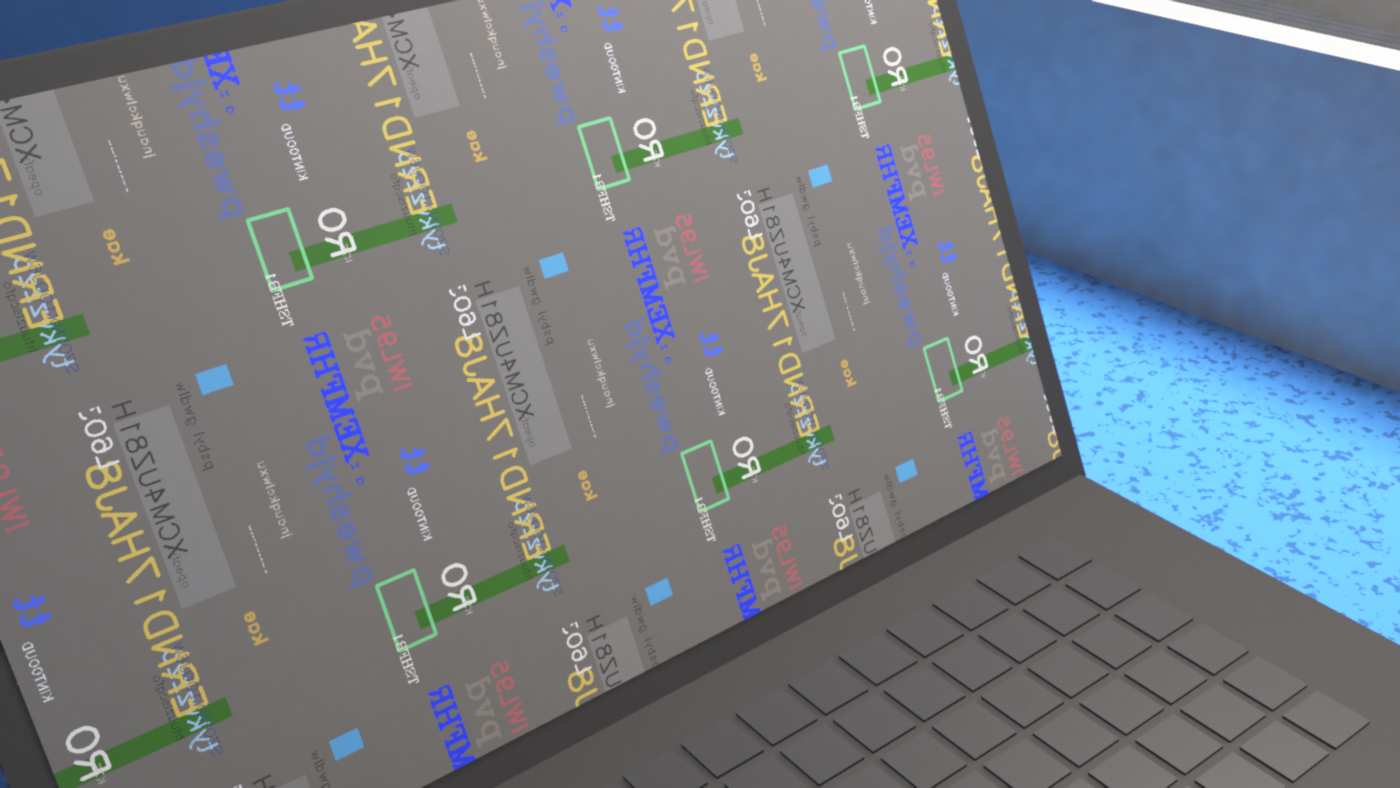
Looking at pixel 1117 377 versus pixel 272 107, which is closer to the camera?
pixel 272 107

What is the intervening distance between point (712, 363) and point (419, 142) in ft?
0.346

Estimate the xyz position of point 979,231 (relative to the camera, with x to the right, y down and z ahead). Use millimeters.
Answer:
(92, -53, 489)

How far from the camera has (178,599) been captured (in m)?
0.352

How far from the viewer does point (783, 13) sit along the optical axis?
1.477ft

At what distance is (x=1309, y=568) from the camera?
48.1 cm

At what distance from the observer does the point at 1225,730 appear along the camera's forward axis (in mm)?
400

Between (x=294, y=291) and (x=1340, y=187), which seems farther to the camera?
(x=1340, y=187)

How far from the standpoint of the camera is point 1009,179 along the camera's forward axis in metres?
0.688

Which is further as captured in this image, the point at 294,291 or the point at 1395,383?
the point at 1395,383

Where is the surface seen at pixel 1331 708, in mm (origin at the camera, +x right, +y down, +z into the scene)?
(172, 86, 406)

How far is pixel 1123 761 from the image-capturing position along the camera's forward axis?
392 mm

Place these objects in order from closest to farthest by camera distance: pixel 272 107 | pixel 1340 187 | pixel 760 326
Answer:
pixel 272 107 < pixel 760 326 < pixel 1340 187

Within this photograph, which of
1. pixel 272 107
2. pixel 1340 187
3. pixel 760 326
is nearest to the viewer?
pixel 272 107

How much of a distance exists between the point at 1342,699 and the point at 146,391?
324 mm

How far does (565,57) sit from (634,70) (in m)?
0.022

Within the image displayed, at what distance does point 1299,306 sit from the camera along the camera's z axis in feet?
1.951

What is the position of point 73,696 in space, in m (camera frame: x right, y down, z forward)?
(-0.142, 0.069, 0.339)

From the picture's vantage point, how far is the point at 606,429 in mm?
414

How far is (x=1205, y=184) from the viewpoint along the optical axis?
0.608 metres

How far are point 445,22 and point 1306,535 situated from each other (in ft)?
1.058

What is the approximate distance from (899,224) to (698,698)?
0.530ft

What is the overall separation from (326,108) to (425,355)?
6.7 cm
